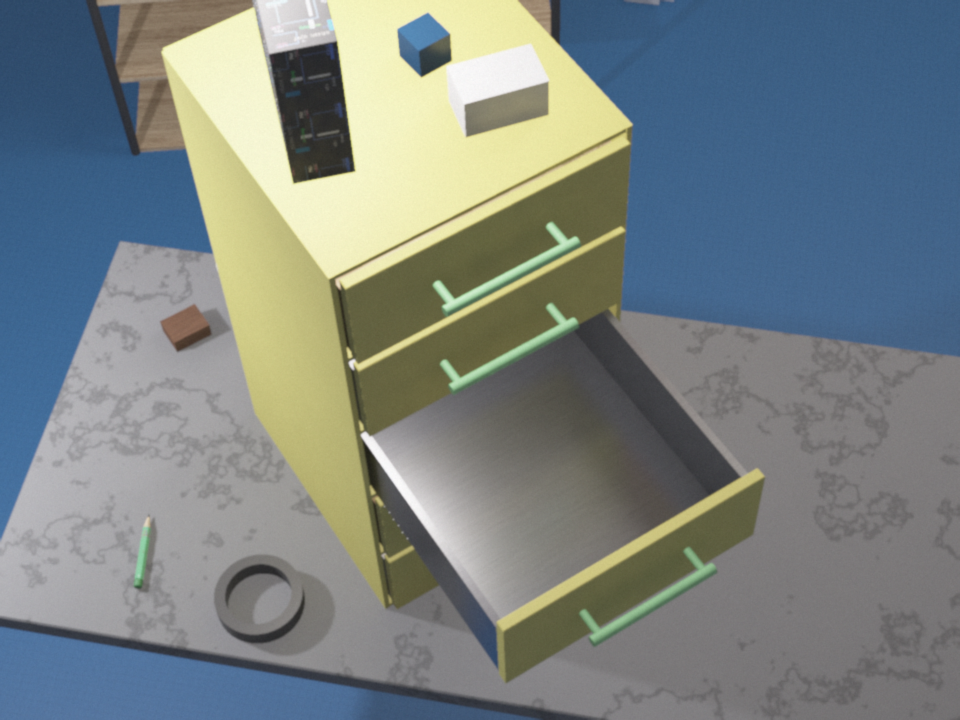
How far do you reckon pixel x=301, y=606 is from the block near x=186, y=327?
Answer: 1.4 feet
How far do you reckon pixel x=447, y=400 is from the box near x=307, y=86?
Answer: 1.6 feet
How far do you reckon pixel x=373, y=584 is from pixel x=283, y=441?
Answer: 0.7 feet
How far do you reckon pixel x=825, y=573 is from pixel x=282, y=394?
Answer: 2.1 feet
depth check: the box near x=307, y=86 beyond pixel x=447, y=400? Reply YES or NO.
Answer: NO
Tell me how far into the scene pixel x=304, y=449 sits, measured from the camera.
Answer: 6.3 feet
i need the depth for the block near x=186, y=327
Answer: 7.1 feet
